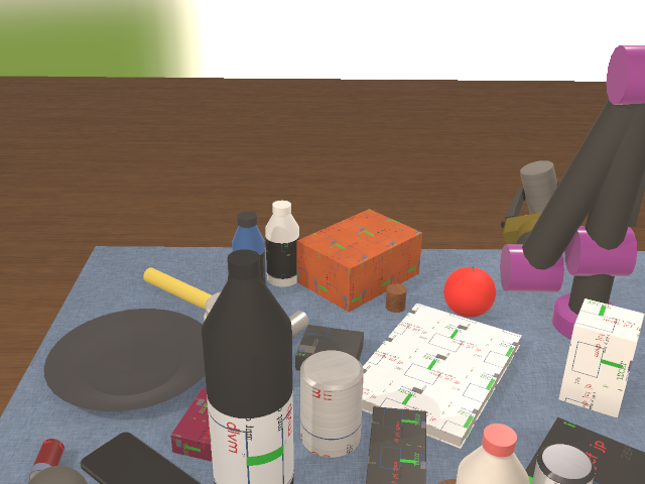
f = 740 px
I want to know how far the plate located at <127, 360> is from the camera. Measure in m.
1.043
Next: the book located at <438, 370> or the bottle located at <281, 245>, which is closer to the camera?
book
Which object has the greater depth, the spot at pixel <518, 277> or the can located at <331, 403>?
spot at pixel <518, 277>
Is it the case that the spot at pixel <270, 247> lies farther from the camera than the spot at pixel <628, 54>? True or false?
True
